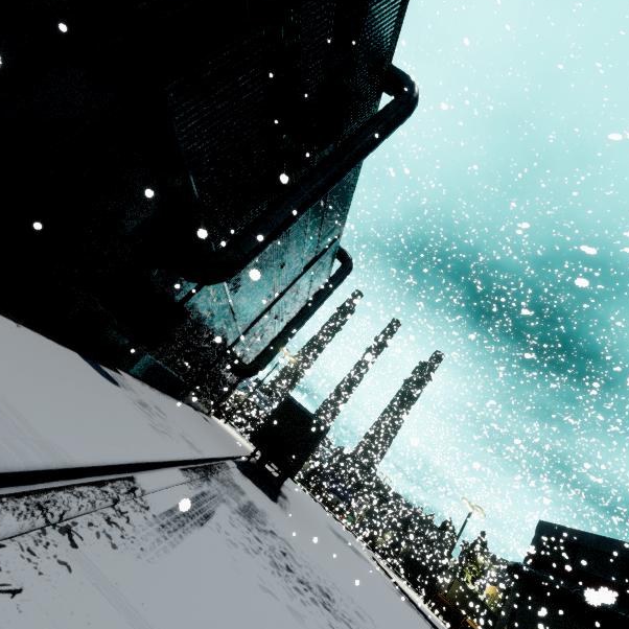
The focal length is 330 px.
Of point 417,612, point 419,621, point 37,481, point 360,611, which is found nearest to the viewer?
point 37,481

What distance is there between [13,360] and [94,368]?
13.6ft

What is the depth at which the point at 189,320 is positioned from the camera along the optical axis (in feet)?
45.5

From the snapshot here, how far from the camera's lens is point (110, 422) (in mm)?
5581

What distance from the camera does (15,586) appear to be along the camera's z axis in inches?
84.3

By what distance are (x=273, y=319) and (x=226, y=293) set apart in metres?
9.58

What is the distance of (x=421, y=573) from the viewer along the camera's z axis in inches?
1764

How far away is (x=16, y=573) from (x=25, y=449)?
3.27 ft

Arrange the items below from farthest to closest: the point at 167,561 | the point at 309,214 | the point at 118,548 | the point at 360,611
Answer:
1. the point at 309,214
2. the point at 360,611
3. the point at 167,561
4. the point at 118,548

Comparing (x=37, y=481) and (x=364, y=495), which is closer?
(x=37, y=481)

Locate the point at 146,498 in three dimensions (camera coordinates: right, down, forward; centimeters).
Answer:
(-243, 267, 483)

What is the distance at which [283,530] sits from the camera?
1085 cm

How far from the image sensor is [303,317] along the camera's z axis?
24180 millimetres

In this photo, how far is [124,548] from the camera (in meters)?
3.40

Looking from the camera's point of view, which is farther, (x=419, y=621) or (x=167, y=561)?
(x=419, y=621)

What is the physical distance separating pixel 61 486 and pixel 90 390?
11.7ft

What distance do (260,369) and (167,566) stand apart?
19052mm

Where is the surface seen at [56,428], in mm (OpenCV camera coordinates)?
(-2947, 1308, 3838)

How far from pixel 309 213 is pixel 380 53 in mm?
6961

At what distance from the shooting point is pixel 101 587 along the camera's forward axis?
2.68 metres

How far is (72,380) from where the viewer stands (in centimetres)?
601

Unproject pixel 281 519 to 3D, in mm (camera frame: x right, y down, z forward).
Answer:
(-1221, 7605, 12310)
